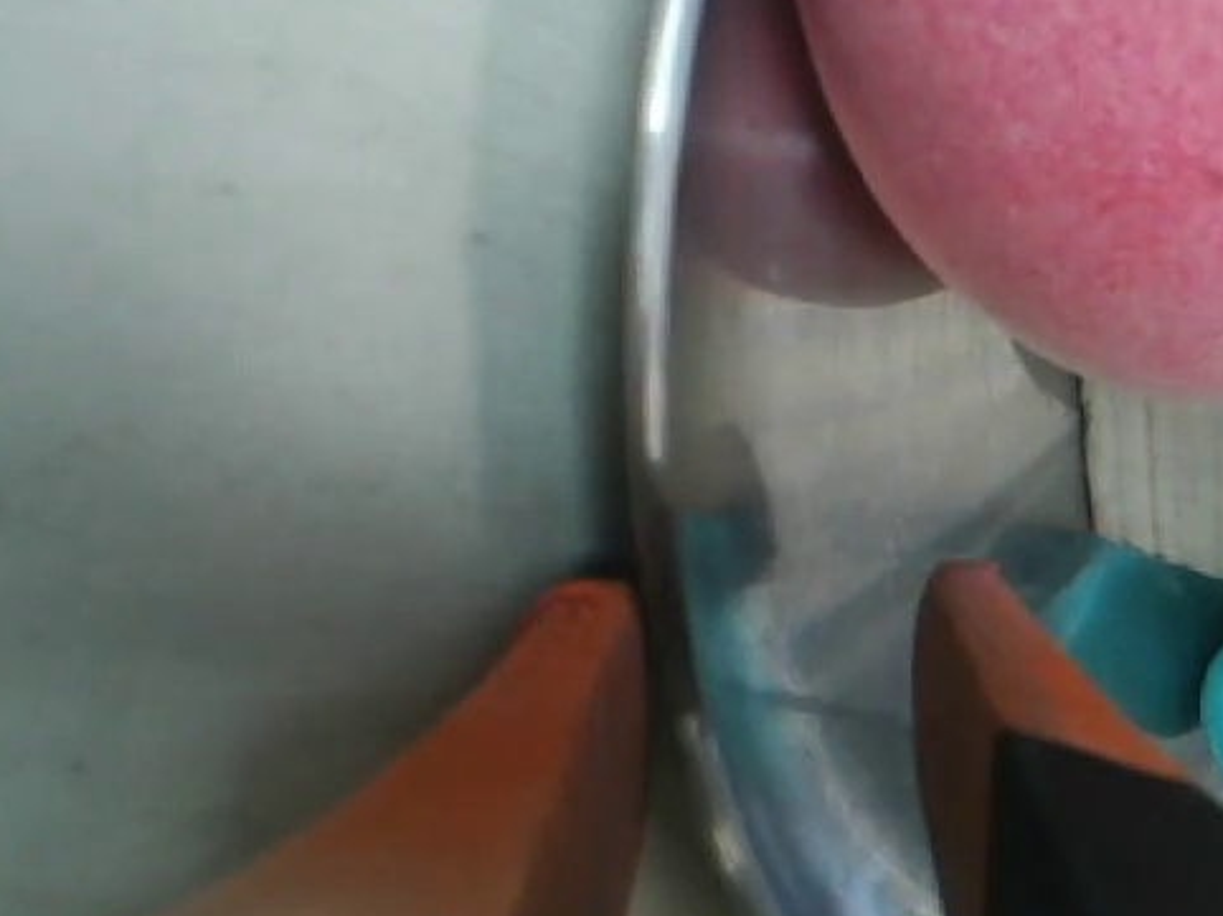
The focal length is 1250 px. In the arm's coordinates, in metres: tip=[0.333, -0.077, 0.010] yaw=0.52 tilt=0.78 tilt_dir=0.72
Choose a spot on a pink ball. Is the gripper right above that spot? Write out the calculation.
Pink ball: at (1214, 49)
Spot straight below the gripper: (768, 639)
Error right in the picture ≈ 0.009 m
Error up in the picture ≈ 0.057 m
Picture right, in the arm's axes = (cos(yaw), sin(yaw)) = (cos(0.52), sin(0.52)) = (0.868, 0.497)
Picture up, in the arm's axes = (-sin(yaw), cos(yaw)) = (-0.497, 0.868)
Move = error right * picture right + error up * picture up = 0.009 * (0.868, 0.497) + 0.057 * (-0.497, 0.868) = (-0.021, 0.054) m
Target = tip + move = (0.333, -0.077) + (-0.021, 0.054) = (0.312, -0.023) m
Distance to move = sqrt((-0.021)^2 + 0.054^2) = 0.058 m
Lined up (within 0.02 m)? 0.058 >= 0.02, so no
